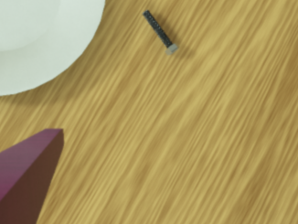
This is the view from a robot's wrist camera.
Depth reading at the spot at pixel column 111, row 115? Roughly is fine. Don't use digits.
twenty-seven centimetres
Estimate how far from the lens the bolt at column 161, row 33 is. Roughly is fine. Don't use digits.
twenty-seven centimetres
Distance from camera: which is greater, the spot at pixel column 16, row 167 or the spot at pixel column 273, row 215?
the spot at pixel column 273, row 215
Tell me how far into the scene the spot at pixel column 106, row 185 sits, measured from the camera. Roughly is fine. Don't use digits.
twenty-seven centimetres
How far off is the spot at pixel column 190, row 170 from whoever took this picture? Roughly is fine. Don't use digits.
twenty-seven centimetres
The bolt at column 161, row 33 to the spot at pixel column 286, row 65, how far? Roughly is fine. Don't use digits.
nine centimetres
Range to the spot at pixel column 286, row 65? Roughly is fine. Don't use digits.
twenty-eight centimetres
Work out how far the spot at pixel column 190, row 170 is from the spot at pixel column 106, row 185. Roughly is fine. Don't use digits.
six centimetres
